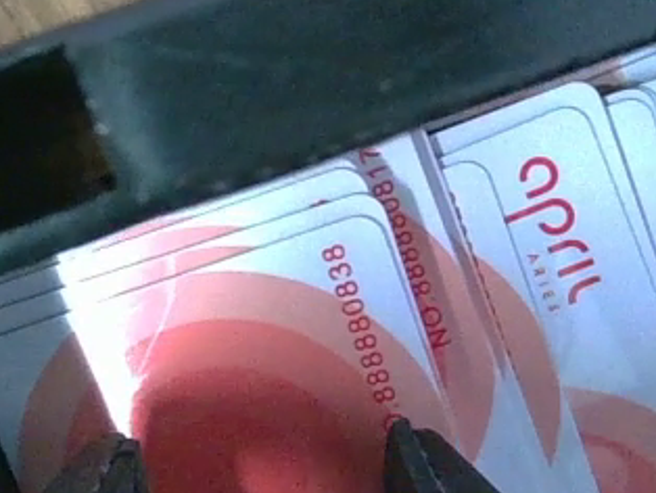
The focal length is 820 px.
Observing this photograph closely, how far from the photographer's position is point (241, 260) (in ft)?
0.312

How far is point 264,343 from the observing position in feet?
0.319

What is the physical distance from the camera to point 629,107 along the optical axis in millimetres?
102

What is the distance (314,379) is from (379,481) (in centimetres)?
1.5

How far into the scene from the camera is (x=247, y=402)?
0.322 ft

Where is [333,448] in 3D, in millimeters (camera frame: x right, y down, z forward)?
(0, 24, 100)

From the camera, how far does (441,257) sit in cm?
9.8

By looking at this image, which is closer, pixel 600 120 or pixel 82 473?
pixel 82 473

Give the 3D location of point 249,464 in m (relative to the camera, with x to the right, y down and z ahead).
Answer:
(-0.010, 0.026, 0.100)

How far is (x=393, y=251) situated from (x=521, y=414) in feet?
0.088

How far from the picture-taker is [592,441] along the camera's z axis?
108 mm

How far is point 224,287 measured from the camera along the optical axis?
96mm

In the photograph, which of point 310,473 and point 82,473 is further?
point 310,473

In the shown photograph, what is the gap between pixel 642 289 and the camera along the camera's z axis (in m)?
0.107

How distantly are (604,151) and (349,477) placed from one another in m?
0.050

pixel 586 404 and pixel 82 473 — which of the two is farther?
pixel 586 404

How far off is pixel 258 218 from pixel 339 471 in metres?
0.032

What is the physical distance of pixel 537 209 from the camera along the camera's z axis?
10.2cm

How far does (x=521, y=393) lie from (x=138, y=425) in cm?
4.7

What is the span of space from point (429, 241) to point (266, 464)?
33mm

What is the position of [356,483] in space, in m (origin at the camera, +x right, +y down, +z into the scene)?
(0.003, 0.028, 0.101)
